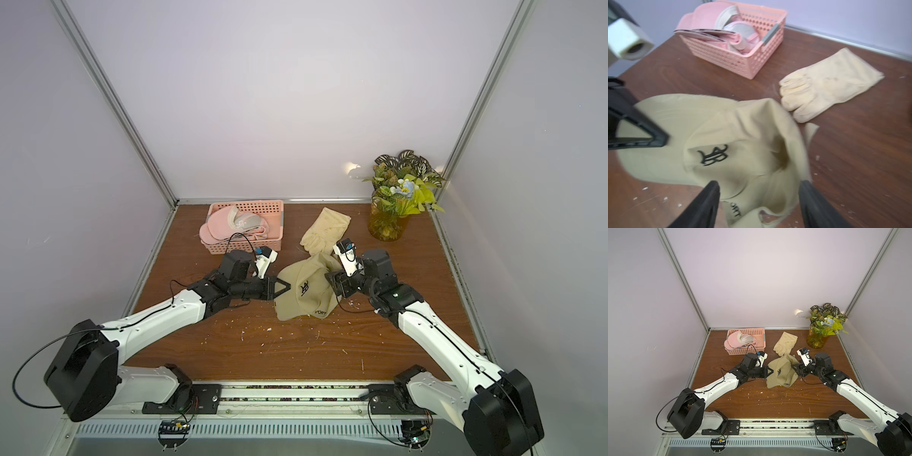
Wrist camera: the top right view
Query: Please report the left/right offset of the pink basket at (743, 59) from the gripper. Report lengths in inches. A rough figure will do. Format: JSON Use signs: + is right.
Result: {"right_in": -1}
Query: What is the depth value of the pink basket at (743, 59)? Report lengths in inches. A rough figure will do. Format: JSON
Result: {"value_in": 13}
